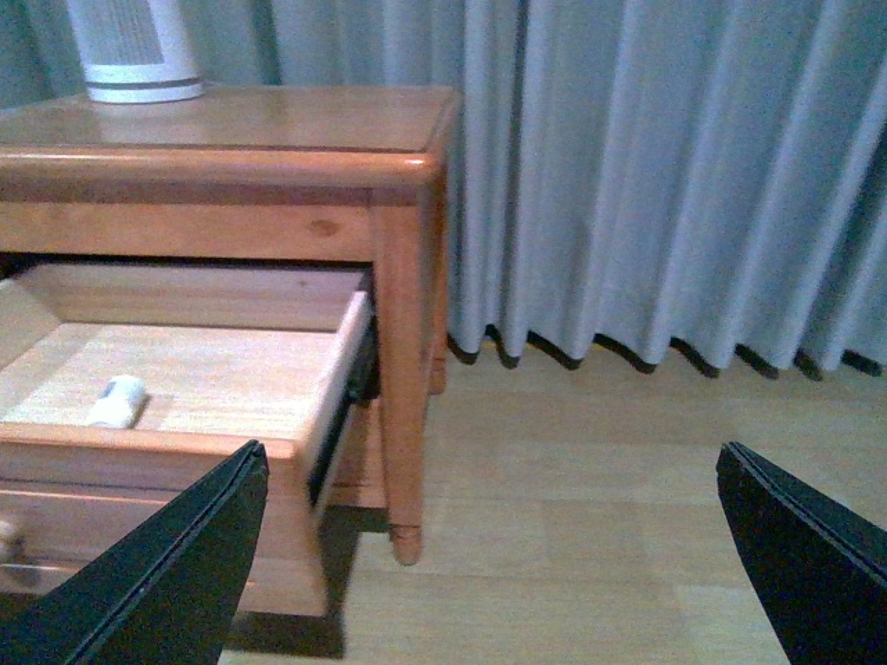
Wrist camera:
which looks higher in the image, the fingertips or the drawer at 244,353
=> The drawer at 244,353 is higher in the image.
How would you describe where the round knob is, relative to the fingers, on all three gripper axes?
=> The fingertips need to go 26.2 cm left, 18.4 cm down and 14.7 cm forward.
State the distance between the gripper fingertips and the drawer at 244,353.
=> That's about 43.0 cm.
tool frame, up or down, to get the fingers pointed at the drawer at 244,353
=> To aim directly at the drawer at 244,353, the end effector must shift, in its own frame, down.
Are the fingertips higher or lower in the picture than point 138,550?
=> In the picture, the fingertips appear higher than point 138,550.
